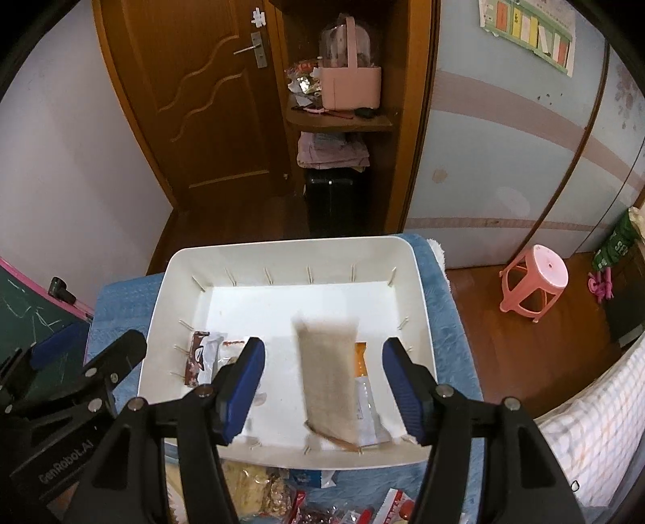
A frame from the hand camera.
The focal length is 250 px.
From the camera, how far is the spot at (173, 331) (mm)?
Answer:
280 millimetres
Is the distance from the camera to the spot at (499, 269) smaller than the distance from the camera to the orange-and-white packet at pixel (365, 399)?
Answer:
no
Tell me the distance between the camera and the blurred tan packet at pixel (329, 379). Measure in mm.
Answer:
260 millimetres
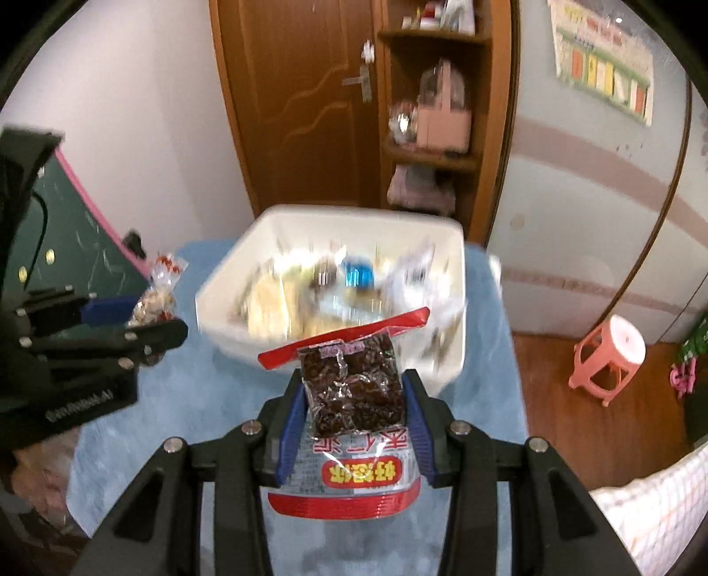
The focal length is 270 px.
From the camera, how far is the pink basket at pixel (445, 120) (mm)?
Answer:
667 millimetres
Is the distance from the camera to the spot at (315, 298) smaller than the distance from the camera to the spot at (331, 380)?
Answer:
no
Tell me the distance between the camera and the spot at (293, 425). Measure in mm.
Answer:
85 millimetres
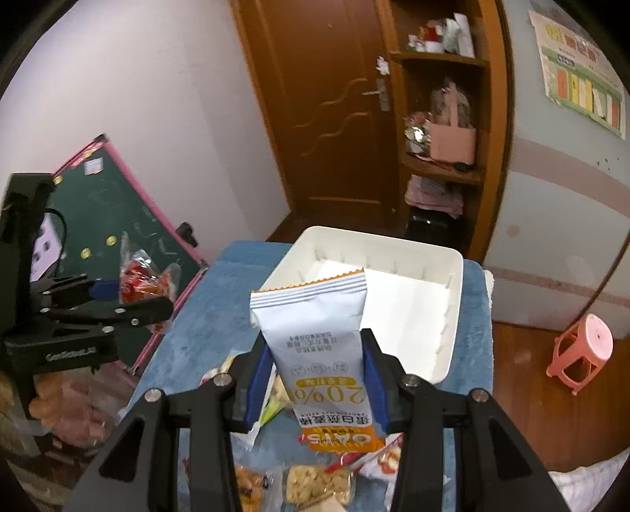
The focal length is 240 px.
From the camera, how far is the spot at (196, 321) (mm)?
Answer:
493 millimetres
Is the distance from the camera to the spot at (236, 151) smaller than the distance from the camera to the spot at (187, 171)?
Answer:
no
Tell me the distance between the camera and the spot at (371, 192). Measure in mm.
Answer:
1497 millimetres
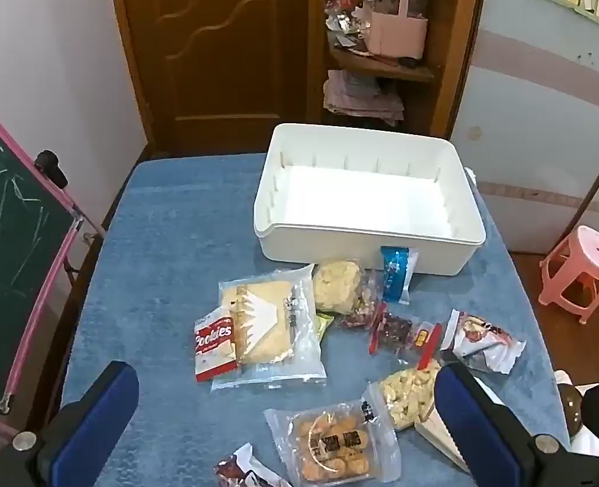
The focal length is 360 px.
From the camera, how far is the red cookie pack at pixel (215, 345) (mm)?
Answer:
389 millimetres
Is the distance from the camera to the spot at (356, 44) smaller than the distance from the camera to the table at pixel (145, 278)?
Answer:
no
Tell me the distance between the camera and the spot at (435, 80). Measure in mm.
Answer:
913 millimetres
